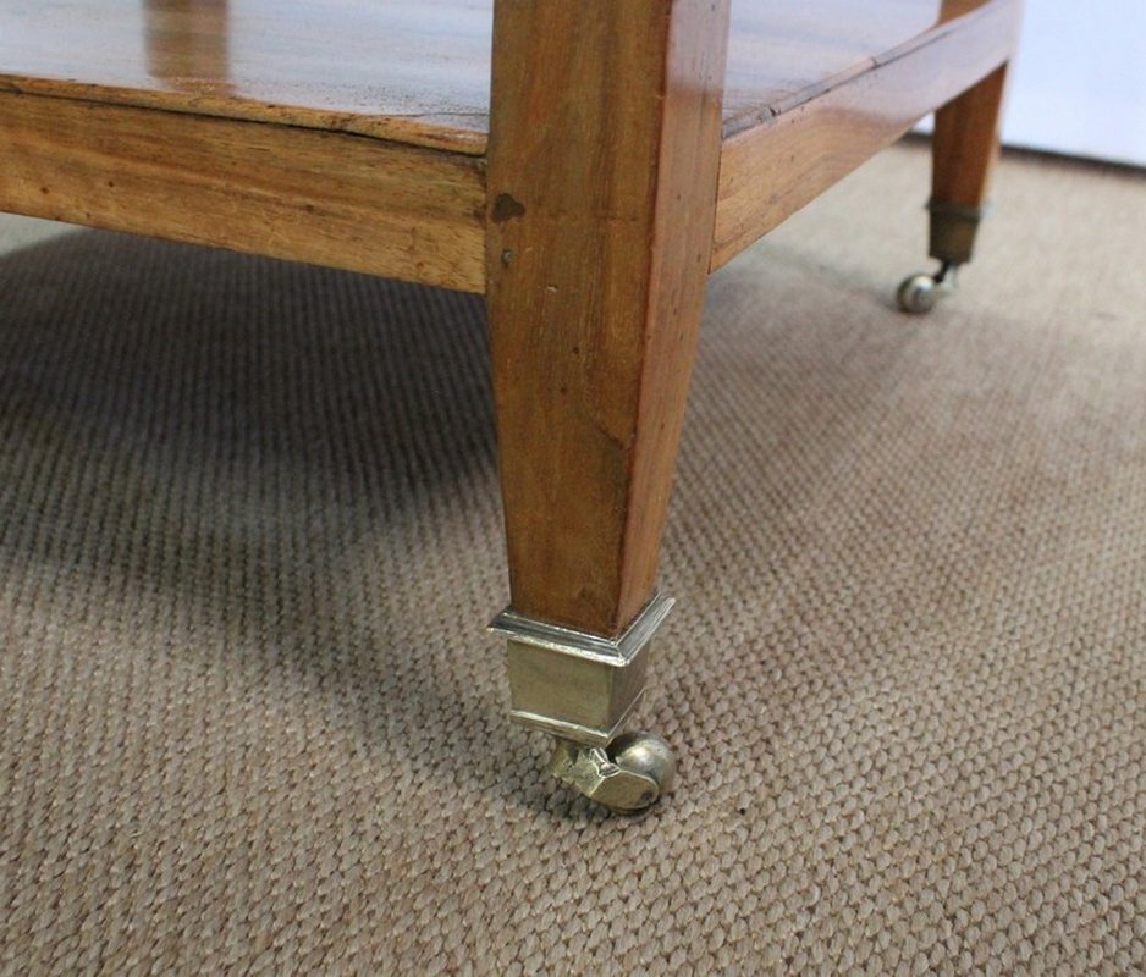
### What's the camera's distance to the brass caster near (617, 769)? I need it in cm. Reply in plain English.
The camera is separated from the brass caster near (617, 769) by 54 centimeters.

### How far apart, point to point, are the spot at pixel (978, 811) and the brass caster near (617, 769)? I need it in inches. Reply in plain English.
distance from the spot at pixel (978, 811) to the brass caster near (617, 769) is roughly 4 inches

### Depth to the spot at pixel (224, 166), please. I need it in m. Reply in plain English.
The spot at pixel (224, 166) has a depth from the camera of 0.50 meters.

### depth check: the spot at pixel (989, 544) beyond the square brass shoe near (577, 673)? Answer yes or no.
Yes.

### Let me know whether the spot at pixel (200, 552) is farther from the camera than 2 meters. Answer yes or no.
No.

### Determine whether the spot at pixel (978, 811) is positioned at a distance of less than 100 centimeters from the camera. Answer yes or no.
Yes.

